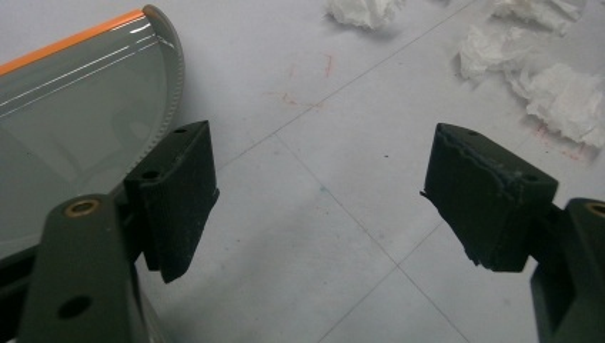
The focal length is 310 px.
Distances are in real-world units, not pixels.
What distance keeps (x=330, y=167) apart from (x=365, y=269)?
2.08 inches

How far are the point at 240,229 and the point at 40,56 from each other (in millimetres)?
168

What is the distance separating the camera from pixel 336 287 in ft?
0.437

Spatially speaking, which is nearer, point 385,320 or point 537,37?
point 385,320

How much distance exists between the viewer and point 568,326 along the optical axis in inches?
2.20

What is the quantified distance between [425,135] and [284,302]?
0.114 m

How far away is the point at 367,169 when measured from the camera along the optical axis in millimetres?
160

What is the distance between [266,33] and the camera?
8.14 inches

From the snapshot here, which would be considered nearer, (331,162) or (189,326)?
(189,326)

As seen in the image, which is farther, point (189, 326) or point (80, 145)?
point (80, 145)

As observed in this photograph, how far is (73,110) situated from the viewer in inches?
6.83

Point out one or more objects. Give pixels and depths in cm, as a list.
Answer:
- dustpan (70, 129): 16.8 cm

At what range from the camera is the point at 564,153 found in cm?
16.6

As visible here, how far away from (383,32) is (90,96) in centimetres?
18.7

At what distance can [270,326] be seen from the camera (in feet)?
0.412

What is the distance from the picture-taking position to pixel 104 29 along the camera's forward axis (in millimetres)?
197

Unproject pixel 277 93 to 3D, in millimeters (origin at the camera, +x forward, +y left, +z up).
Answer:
(183, 14, 46)

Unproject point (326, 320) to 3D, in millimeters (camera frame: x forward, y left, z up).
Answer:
(127, -10, -62)
